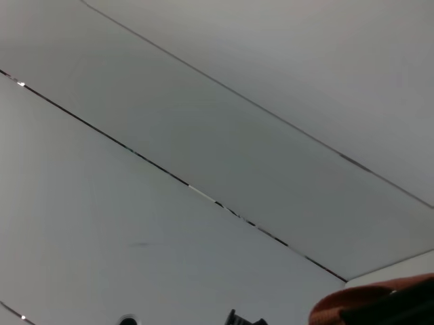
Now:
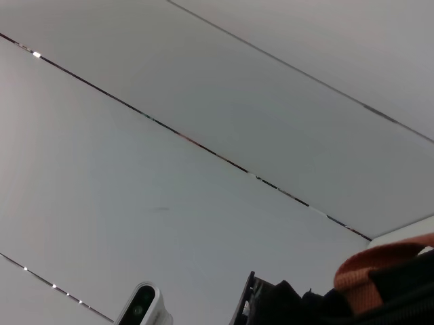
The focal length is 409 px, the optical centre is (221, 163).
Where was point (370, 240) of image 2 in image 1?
[346, 281]
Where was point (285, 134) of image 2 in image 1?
[266, 176]
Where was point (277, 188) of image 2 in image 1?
[256, 226]
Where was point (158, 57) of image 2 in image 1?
[148, 98]
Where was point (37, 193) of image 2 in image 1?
[17, 224]
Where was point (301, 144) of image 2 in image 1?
[281, 186]
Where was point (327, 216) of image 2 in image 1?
[306, 257]
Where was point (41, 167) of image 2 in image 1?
[23, 198]
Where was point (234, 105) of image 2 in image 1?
[219, 146]
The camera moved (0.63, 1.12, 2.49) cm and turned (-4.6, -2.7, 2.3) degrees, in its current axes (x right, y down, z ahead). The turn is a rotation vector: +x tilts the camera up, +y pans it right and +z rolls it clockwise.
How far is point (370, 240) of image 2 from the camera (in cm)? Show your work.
Same point in image 1: (346, 281)
Lens distortion: small
With the camera's turn undone = (346, 281) rotated by (4.6, 2.7, -2.3) degrees = (369, 242)
Shift in y = 242 - 240 = 2 px, too small to triangulate
Depth by eye ≈ 91.6 cm
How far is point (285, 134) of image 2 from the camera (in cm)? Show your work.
Same point in image 1: (266, 176)
Lens distortion: small
With the camera's turn undone = (266, 176) rotated by (4.6, 2.7, -2.3) degrees = (286, 141)
Shift in y = 141 - 134 = 7 px, too small to triangulate
Depth by eye ≈ 71.6 cm
